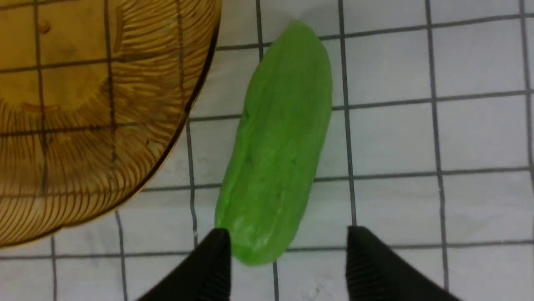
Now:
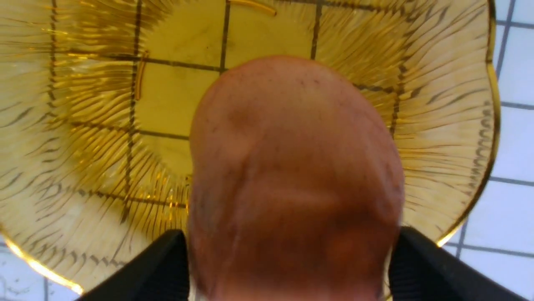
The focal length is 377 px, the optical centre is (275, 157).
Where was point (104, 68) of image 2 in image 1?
out of view
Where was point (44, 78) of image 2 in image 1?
out of view
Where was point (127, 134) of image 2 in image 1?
out of view
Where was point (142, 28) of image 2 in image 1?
out of view
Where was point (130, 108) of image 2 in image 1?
out of view
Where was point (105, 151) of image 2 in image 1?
out of view
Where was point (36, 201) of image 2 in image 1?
out of view
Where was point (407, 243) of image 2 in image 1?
on the gripper
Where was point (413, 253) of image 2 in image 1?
on the gripper
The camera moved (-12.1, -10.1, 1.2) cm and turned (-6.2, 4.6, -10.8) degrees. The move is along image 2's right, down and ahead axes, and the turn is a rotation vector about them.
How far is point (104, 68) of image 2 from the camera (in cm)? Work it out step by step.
Same point in image 1: out of view, so can't triangulate
Depth ≈ 20.4 cm
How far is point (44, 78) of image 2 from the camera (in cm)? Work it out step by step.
Same point in image 1: out of view, so can't triangulate
Depth ≈ 20.1 cm
